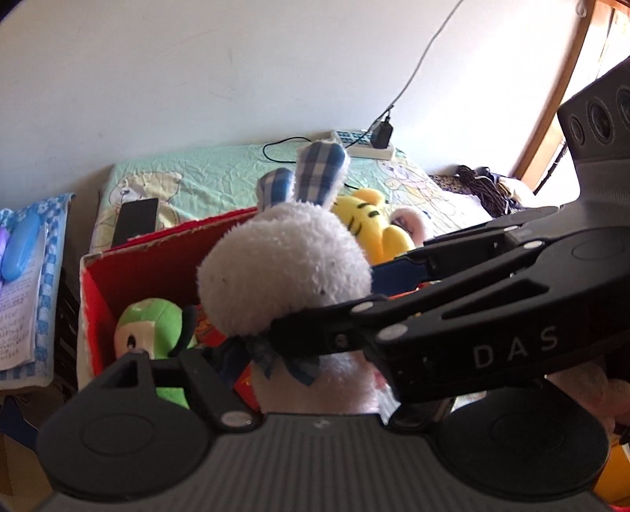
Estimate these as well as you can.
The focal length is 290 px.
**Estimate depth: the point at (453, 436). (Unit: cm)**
About 5.1 cm.

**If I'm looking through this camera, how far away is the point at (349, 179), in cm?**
About 62.0 cm.

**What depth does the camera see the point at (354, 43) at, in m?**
About 0.555 m.

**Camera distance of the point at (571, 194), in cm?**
About 130.7 cm.

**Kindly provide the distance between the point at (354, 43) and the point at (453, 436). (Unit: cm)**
About 75.2 cm.

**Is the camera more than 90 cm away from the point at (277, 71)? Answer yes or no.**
No.

